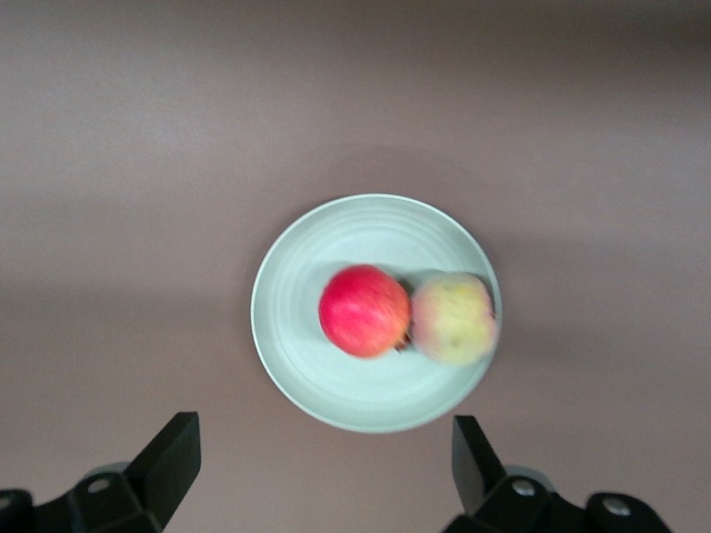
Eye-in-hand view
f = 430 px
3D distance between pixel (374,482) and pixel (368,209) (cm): 29
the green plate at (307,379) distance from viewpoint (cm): 42
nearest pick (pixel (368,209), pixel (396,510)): pixel (368,209)
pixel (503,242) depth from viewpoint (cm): 40
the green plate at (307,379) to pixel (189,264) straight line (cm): 16
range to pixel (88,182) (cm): 40
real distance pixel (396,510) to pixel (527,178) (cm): 36
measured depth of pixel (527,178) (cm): 39
